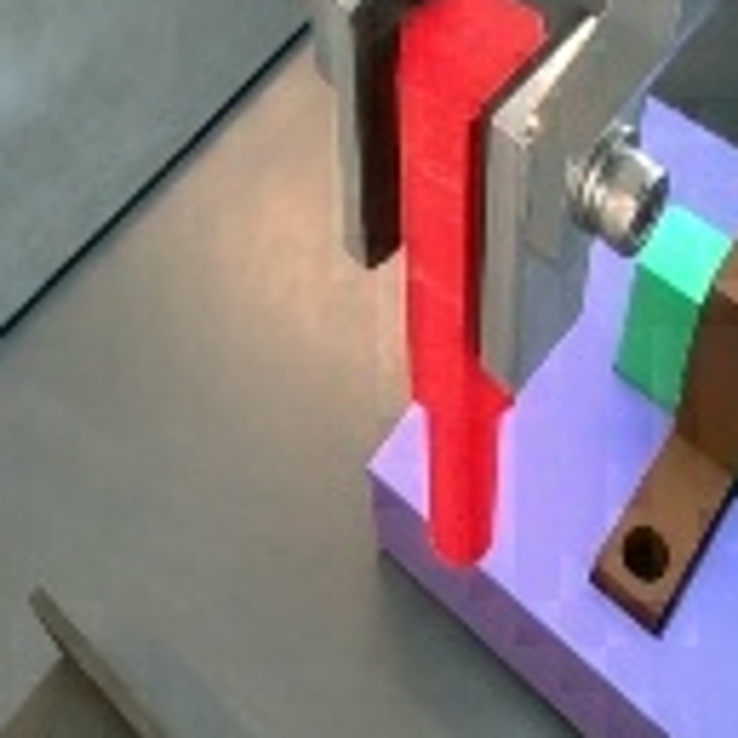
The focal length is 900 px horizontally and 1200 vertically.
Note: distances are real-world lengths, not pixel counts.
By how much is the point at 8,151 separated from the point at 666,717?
0.412m

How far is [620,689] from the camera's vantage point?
0.330 meters

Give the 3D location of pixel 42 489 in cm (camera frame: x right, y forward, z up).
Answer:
(-16.6, 45.9, -4.7)

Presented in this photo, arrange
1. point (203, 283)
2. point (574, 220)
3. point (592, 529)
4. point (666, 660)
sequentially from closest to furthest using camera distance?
1. point (574, 220)
2. point (666, 660)
3. point (592, 529)
4. point (203, 283)

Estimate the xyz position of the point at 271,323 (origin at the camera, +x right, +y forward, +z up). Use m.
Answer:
(-0.053, 0.498, 0.018)

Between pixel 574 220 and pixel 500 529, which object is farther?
pixel 500 529

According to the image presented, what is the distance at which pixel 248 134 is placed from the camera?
0.571m

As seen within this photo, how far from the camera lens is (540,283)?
13.5 centimetres

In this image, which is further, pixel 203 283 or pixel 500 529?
pixel 203 283

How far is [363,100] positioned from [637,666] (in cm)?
25.3

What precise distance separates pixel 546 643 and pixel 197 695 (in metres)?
0.159

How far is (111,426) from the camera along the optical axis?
474mm

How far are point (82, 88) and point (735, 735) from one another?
1.425 feet

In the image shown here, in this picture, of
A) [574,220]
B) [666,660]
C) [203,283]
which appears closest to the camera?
[574,220]

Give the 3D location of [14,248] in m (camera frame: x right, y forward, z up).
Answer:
(-0.198, 0.511, 0.049)

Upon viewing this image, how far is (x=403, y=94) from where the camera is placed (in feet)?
0.435

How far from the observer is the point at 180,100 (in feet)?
1.851

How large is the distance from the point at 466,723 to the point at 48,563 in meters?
0.211

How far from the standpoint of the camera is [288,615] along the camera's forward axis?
0.415m

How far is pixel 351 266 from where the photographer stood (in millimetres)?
514

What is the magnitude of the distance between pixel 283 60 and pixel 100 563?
28.8cm

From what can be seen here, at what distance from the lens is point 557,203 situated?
0.119m

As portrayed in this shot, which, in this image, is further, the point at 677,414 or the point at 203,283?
the point at 203,283
